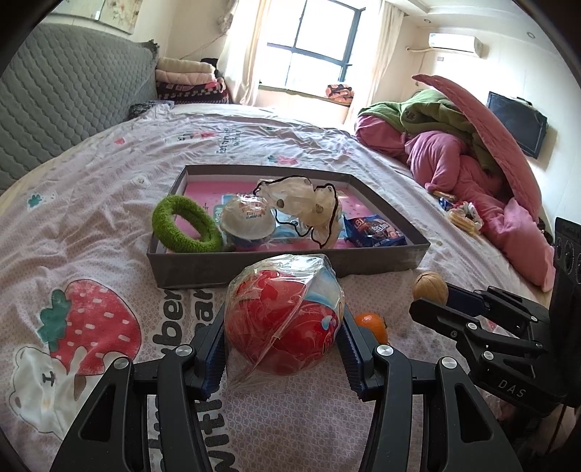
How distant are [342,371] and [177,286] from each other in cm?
14.7

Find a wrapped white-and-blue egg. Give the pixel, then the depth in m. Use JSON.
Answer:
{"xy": [247, 222], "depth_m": 0.184}

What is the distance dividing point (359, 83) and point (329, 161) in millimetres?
2863

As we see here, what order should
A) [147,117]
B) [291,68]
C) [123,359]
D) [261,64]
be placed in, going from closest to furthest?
[123,359] → [147,117] → [261,64] → [291,68]

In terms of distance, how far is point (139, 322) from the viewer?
5.16 inches

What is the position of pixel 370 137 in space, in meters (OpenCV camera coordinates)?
(0.384, -0.513, 0.885)

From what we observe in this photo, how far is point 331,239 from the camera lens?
0.190m

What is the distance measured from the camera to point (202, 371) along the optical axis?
67mm

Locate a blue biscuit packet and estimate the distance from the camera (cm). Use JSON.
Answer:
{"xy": [376, 231], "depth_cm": 23.7}

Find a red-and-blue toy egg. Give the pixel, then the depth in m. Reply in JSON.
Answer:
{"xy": [285, 316], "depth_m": 0.073}

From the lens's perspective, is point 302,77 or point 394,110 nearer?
point 394,110

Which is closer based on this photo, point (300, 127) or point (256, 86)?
point (300, 127)

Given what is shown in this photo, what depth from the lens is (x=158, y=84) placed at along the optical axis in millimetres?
1199

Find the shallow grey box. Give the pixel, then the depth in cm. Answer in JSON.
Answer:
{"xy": [206, 268], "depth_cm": 16.6}

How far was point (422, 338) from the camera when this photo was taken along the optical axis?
6.73 inches

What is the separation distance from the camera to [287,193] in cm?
19.0

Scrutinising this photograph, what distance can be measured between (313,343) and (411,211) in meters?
0.444

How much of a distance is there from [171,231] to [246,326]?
4.81 inches

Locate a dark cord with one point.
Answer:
(329, 234)

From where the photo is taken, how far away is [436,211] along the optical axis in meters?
0.411

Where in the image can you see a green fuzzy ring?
[185, 229]

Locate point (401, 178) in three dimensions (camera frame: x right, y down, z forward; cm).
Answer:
(30.3, -18.8, 52.1)

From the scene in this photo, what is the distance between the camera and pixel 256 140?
0.584 m
